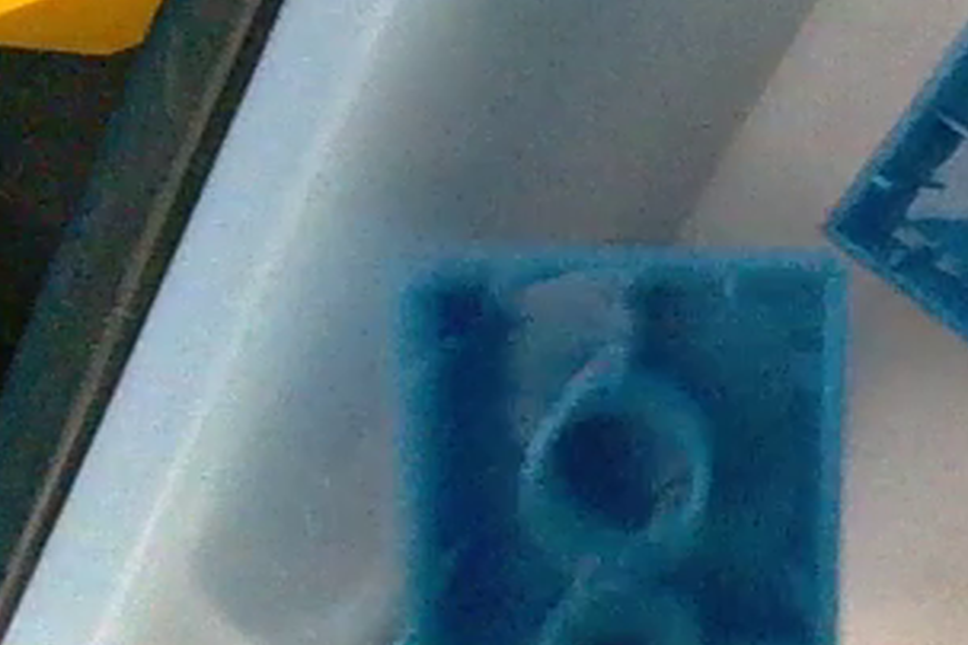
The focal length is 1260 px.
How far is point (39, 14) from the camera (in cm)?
16.7
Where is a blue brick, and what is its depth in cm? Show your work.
Location: (624, 416)
Opposite edges: (415, 634), (833, 642)
Size in the image = sqrt((833 - 415)^2 + (642 - 634)^2) = 418 px
Actual size ≈ 2.9 cm
Depth = focal length * actual size / size in the image = 1260 * 2.9 / 418 = 8.7 cm
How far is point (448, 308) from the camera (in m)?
0.087
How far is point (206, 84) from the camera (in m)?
0.094
